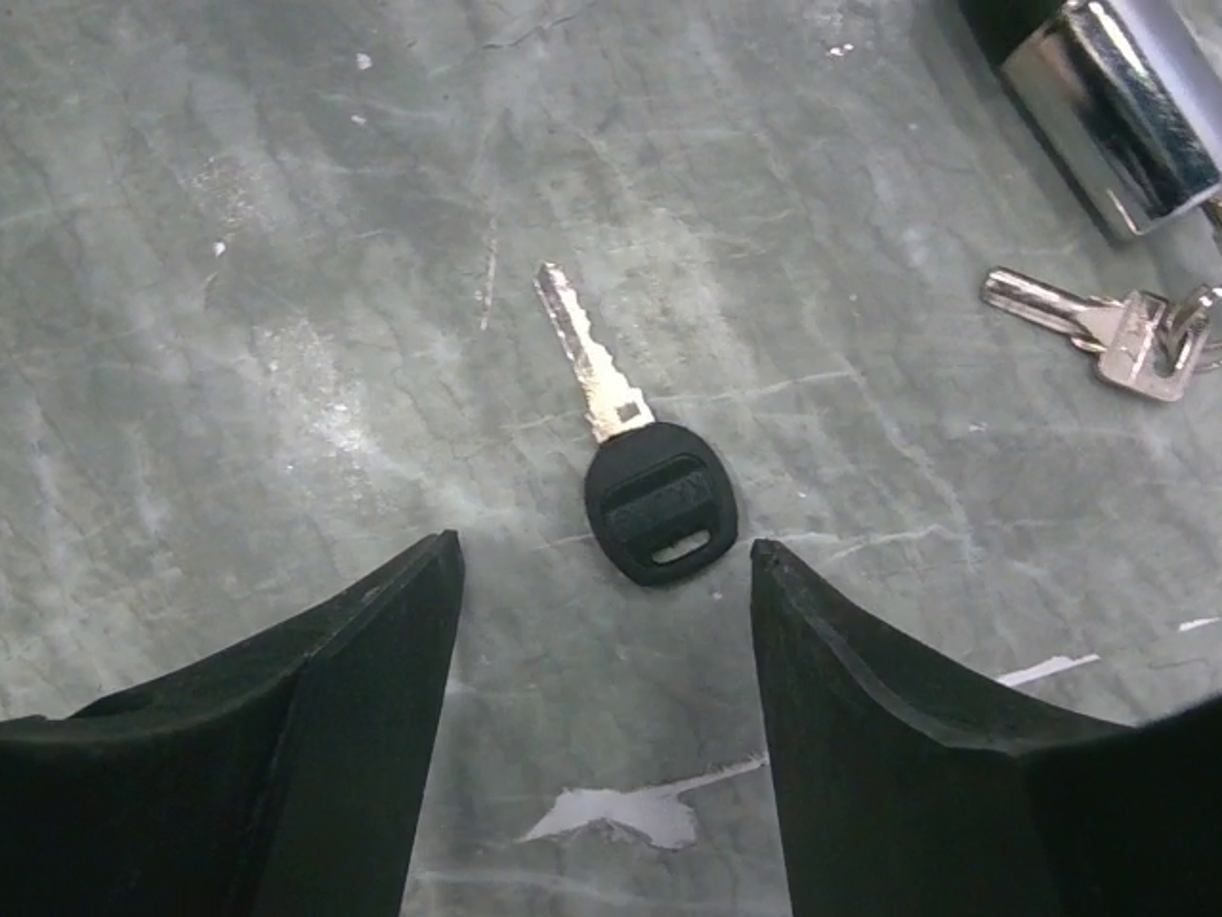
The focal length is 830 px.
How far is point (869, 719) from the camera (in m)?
0.07
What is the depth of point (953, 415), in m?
0.16
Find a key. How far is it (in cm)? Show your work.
Position in the image: (1114, 329)
Opposite edges: (985, 280), (1194, 364)
Size in pixels = sqrt((1194 - 985)^2 + (364 - 280)^2) = 225 px
Physical size: about 4.2 cm
Depth = focal length * physical size / size in pixels = 830 * 4.2 / 225 = 15.5 cm
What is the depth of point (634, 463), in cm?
15.3
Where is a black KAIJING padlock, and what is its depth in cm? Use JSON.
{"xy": [1137, 115], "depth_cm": 13.7}
